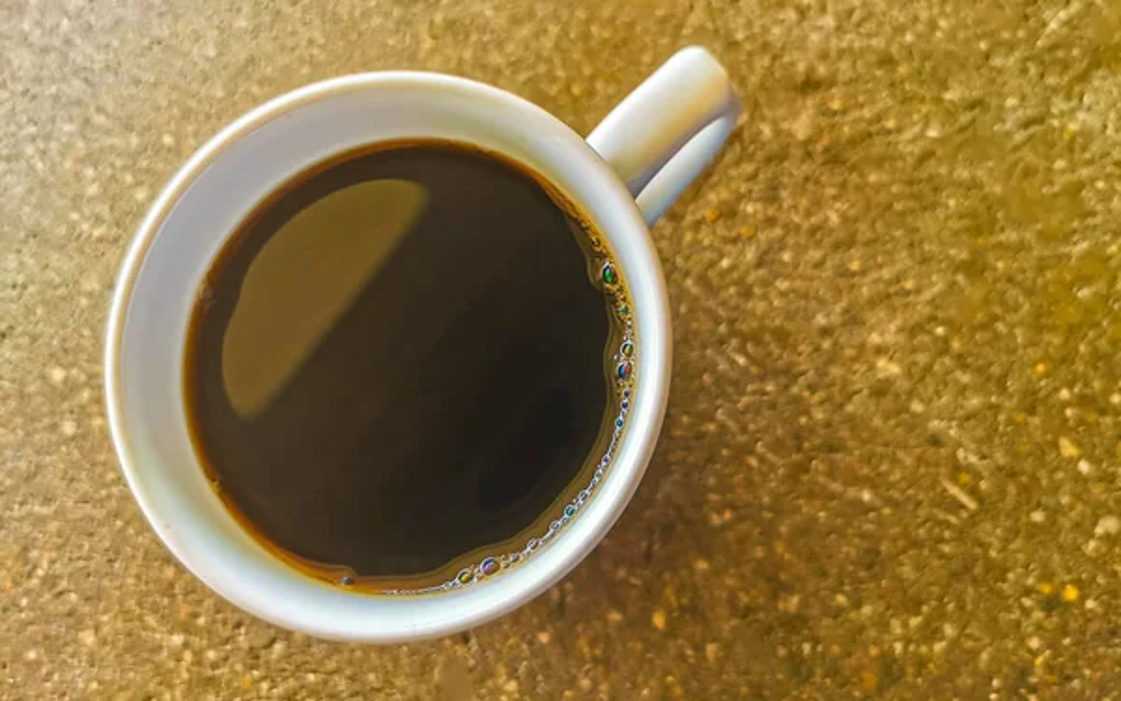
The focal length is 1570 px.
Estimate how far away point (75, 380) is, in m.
0.30
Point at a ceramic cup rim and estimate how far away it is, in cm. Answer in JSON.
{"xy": [632, 442], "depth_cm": 23.1}
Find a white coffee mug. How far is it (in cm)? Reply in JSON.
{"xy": [324, 131], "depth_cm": 24.3}
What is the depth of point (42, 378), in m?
0.30
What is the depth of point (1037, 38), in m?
0.29
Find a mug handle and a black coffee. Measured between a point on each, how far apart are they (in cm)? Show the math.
Mug handle: pixel (669, 129), depth: about 23.0 cm
Black coffee: pixel (410, 367), depth: about 26.4 cm
Offset in the image plane: about 5.4 cm
Depth offset = 26.4 - 23.0 = 3.4 cm
Straight-line distance = sqrt(offset in the image plane^2 + depth offset^2) = sqrt(5.4^2 + 3.4^2) = 6.4 cm
